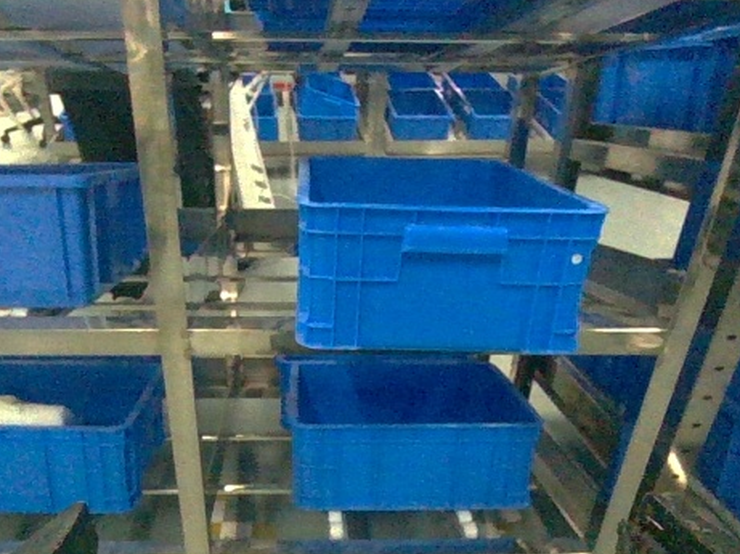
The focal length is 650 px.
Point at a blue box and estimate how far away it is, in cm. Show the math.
Pixel: (429, 252)
Edge pixels: (301, 251), (590, 258)
Apparent size = √((590 - 301)² + (258 - 251)²) = 289 px
Real size ≈ 30.6 cm
Distance from the camera = focal length · real size / apparent size = 650 · 30.6 / 289 = 68.8 cm
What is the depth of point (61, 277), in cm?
84.2
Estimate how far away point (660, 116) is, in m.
1.203
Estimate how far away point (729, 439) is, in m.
1.003
